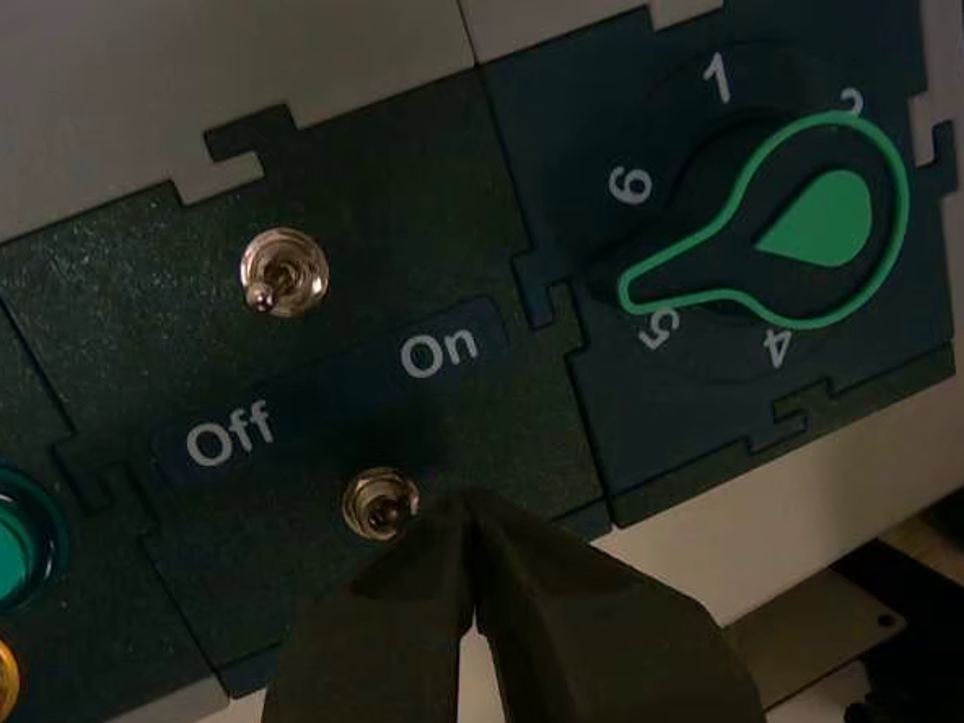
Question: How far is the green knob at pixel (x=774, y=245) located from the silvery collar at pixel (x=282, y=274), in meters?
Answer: 0.097m

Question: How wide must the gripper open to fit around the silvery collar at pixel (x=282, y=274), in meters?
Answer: My estimate is 0.017m.

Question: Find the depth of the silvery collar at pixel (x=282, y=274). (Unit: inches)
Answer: It's roughly 5.5in from the lens.

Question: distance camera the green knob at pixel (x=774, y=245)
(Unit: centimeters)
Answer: 13.8cm.

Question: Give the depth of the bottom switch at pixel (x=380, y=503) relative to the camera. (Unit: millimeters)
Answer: 155mm from the camera.

